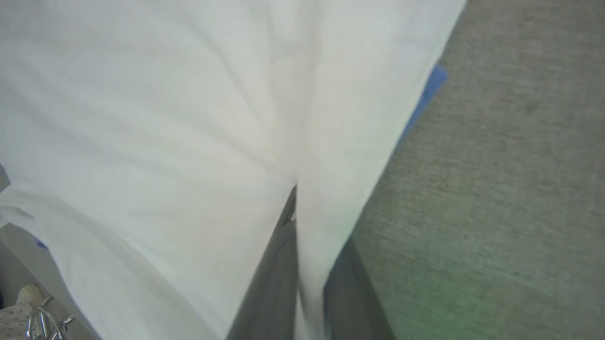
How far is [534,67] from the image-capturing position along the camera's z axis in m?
0.069

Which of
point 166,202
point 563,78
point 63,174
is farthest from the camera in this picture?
point 63,174

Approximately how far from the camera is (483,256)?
0.254ft

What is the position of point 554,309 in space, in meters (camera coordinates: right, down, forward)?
(0.078, 0.043, 0.068)

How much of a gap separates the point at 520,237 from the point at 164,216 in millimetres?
179

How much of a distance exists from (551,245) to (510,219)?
1.4cm

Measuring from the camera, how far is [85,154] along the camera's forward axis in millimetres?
171

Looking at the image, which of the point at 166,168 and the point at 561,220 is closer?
the point at 561,220

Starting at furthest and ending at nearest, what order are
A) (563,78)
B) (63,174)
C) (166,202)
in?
(63,174) > (166,202) > (563,78)

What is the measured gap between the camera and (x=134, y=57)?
158 mm

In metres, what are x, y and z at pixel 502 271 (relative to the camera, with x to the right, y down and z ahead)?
(0.066, 0.034, 0.075)

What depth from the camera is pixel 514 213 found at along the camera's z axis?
0.074m

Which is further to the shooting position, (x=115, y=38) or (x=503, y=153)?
(x=115, y=38)

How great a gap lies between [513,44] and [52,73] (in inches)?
11.45

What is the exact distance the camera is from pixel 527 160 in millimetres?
70

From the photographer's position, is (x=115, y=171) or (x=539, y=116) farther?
(x=115, y=171)

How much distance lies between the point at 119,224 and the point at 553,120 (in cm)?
23.7

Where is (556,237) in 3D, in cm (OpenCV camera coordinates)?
(8.0, 2.2, 7.0)

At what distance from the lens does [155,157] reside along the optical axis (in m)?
0.157

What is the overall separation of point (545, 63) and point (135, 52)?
21.5 centimetres

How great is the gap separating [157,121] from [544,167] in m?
0.194

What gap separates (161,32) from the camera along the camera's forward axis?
148 millimetres

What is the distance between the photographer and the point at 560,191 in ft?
0.224
